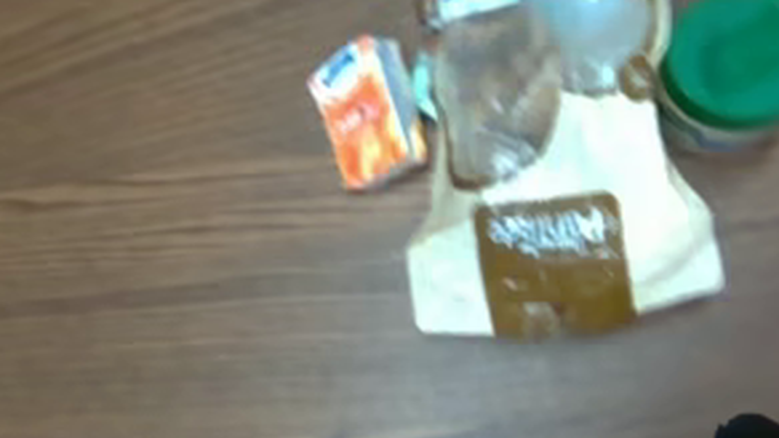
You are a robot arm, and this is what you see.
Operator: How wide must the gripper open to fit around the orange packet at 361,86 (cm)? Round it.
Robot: 5
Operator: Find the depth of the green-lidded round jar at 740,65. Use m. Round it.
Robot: 0.39
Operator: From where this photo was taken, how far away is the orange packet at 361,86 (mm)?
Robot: 481
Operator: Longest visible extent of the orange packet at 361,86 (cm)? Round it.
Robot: 8
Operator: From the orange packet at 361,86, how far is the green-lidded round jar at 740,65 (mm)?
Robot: 188
